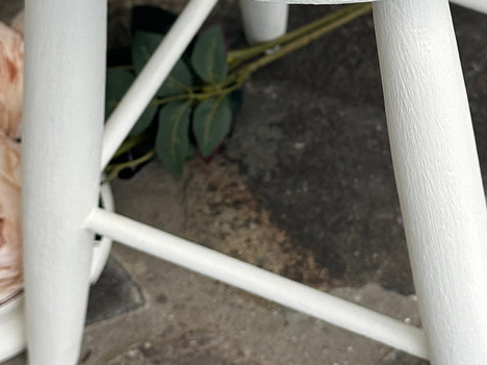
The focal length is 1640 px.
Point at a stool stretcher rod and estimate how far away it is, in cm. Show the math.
Pixel: (259, 282)
Edges: (90, 218), (426, 345)
Apparent size = sqrt((426 - 90)^2 + (345 - 218)^2) = 359 px
Actual size: about 17.6 cm
Distance from the camera = focal length * actual size / apparent size = 1640 * 17.6 / 359 = 80.4 cm
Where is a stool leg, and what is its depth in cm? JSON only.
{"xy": [451, 262], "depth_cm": 71.2}
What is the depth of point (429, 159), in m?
0.689
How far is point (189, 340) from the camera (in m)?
0.929
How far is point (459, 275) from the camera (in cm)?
71.5
